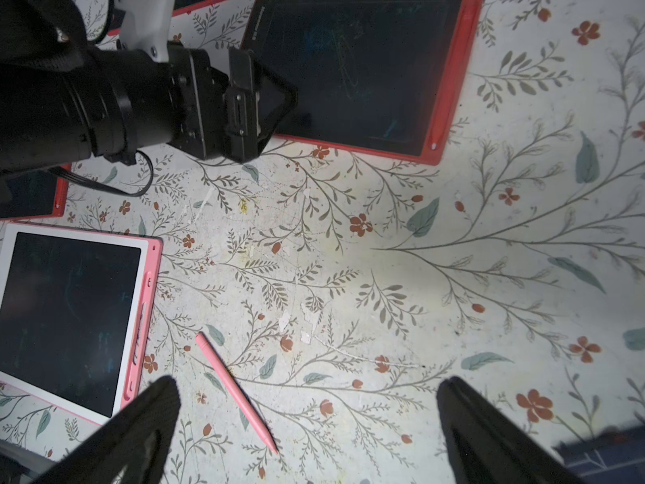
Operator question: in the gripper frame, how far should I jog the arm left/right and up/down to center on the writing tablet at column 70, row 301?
left 28.8cm, then down 11.9cm

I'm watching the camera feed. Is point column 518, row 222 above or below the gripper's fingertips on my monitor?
above

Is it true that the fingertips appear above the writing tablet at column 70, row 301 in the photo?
no

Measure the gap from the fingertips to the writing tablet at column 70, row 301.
36.6cm

